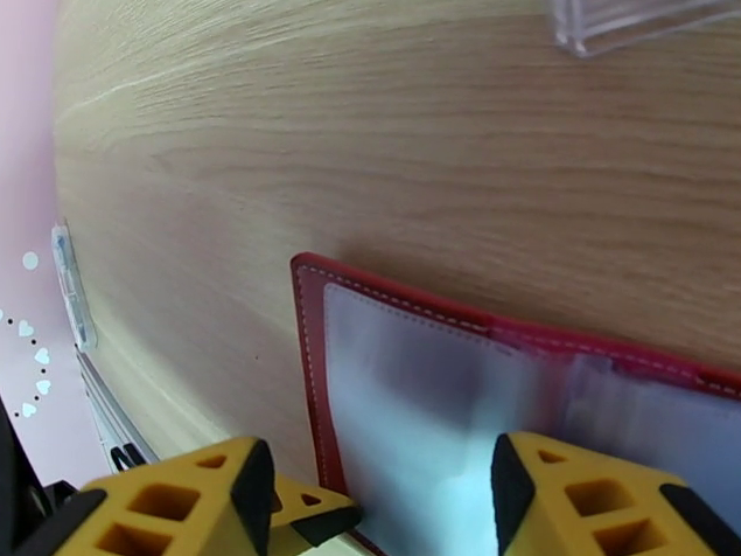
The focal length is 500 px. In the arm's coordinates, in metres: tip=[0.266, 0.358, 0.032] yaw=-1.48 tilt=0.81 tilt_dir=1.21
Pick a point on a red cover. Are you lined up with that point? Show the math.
Red cover: at (313, 271)
Spot straight below the gripper: (447, 420)
Offset right in the image ≈ -0.043 m
Offset up in the image ≈ 0.028 m
Image right, in the arm's axes = (cos(yaw), sin(yaw)) = (cos(-1.48), sin(-1.48)) = (0.091, -0.996)
Image up, in the arm's axes = (-sin(yaw), cos(yaw)) = (0.996, 0.091)
Move = offset right · image right + offset up · image up = -0.043 · (0.091, -0.996) + 0.028 · (0.996, 0.091) = (0.024, 0.045) m
Goal = tip + move = (0.266, 0.358) + (0.024, 0.045) = (0.290, 0.403) m
Length of the move = √(0.024² + 0.045²) = 0.051 m
Lined up (within 0.02 m)? 0.051 ≥ 0.02, so no
